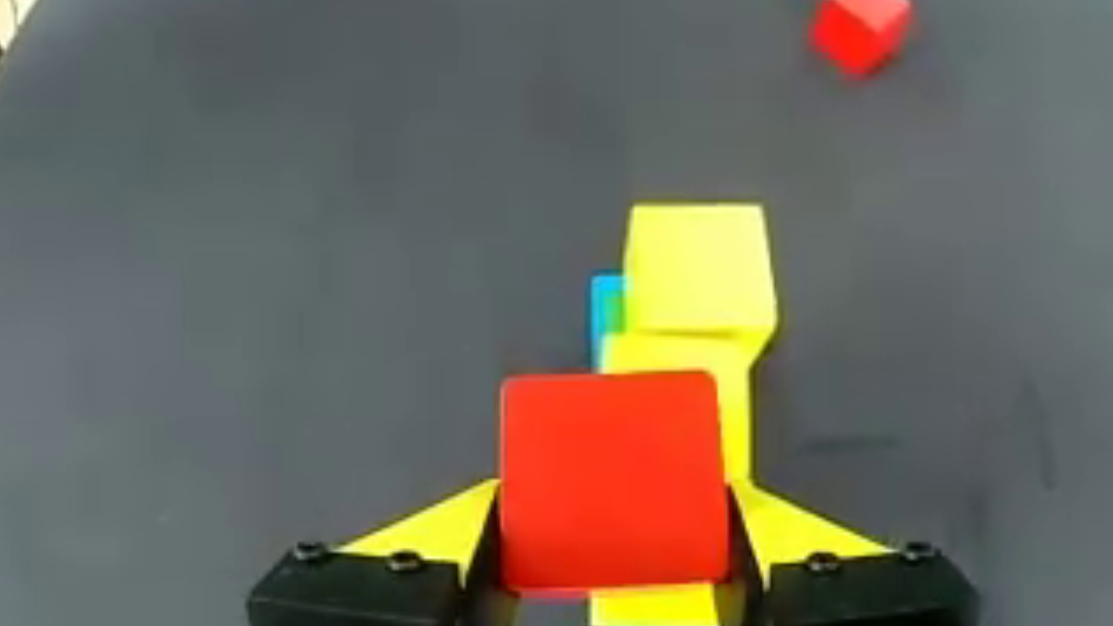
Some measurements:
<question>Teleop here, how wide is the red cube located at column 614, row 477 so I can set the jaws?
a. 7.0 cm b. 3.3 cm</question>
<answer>b.</answer>
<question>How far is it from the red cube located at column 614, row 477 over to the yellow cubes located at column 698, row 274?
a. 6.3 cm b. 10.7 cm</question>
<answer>a.</answer>
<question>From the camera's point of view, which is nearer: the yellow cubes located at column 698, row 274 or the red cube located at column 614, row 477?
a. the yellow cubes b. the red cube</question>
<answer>b.</answer>
